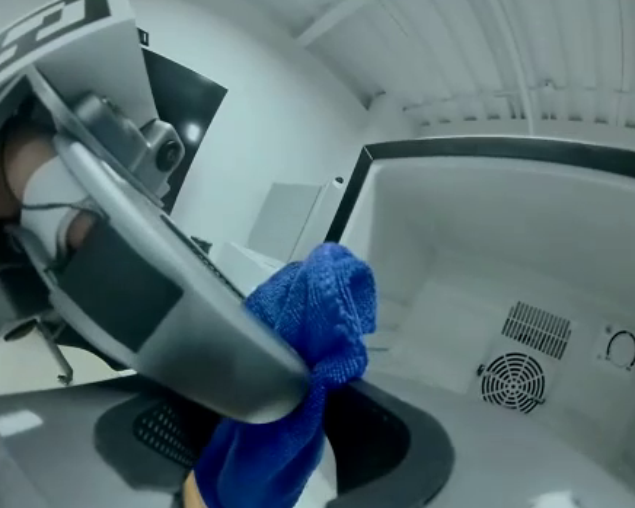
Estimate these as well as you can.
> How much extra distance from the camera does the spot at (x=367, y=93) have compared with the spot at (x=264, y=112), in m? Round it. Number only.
0.6
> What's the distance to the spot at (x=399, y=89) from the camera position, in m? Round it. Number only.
1.9
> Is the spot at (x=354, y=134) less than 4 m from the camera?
Yes
